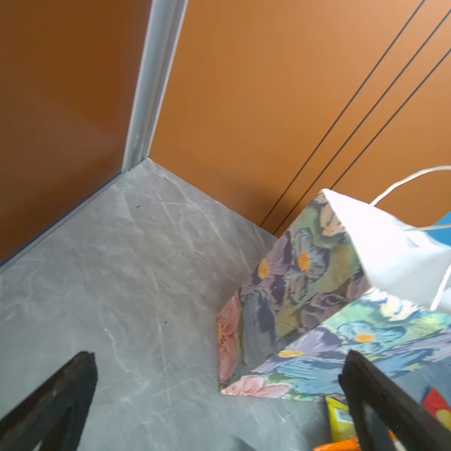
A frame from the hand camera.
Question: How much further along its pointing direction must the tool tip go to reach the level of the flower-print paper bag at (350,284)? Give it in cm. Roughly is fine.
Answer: 9 cm.

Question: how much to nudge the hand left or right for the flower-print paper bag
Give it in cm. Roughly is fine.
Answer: 10 cm to the right.

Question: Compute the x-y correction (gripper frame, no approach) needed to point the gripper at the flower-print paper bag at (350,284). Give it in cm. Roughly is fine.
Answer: 10 cm to the right, then 4 cm down.

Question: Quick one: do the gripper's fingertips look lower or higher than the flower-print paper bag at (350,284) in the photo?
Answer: Lower.

